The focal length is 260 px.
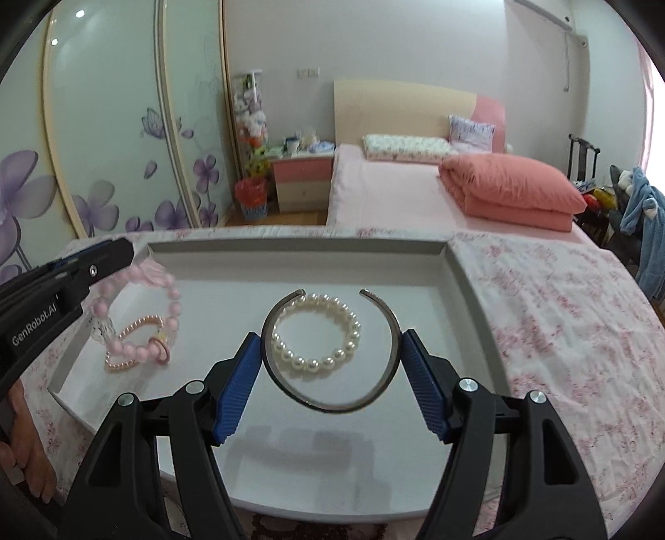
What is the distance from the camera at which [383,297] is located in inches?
8.38

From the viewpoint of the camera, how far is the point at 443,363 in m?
0.09

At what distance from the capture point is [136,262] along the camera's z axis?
220 mm

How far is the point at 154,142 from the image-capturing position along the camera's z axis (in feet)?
3.30

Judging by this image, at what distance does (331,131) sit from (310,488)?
7.094ft

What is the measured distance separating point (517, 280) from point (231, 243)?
300 millimetres

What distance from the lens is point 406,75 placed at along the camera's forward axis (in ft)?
5.01

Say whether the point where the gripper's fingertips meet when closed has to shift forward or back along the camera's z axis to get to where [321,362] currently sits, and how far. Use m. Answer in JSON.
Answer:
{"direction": "forward", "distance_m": 0.033}

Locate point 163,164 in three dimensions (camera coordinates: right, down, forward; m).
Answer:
(-0.942, -0.586, 1.115)

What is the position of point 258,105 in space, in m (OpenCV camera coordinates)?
(-0.560, -1.253, 1.611)

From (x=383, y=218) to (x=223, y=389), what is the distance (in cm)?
95.6

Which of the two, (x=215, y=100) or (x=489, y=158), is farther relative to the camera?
(x=215, y=100)

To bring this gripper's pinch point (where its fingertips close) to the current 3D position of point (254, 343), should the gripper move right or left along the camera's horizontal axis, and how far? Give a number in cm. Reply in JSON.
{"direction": "left", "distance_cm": 3.6}

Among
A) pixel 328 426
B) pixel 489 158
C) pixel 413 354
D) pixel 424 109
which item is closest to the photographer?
pixel 413 354

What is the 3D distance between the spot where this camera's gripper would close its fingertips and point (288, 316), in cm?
7.7

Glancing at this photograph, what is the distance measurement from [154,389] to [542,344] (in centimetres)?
31.3

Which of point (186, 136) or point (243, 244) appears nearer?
point (243, 244)

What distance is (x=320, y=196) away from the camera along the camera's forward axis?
187.0 cm

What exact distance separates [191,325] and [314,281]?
11.6 centimetres

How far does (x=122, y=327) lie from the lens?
185mm

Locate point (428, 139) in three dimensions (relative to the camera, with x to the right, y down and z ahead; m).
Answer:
(0.728, -0.985, 1.669)

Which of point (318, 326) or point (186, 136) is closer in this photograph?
point (318, 326)

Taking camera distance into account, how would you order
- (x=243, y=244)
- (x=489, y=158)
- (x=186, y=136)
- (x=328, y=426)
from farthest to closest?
(x=186, y=136) → (x=489, y=158) → (x=243, y=244) → (x=328, y=426)

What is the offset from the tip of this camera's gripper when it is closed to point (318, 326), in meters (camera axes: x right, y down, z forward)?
(-0.012, 0.006, 0.061)

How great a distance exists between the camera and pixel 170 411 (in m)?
0.06

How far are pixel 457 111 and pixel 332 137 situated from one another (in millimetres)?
1067

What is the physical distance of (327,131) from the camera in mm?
1871
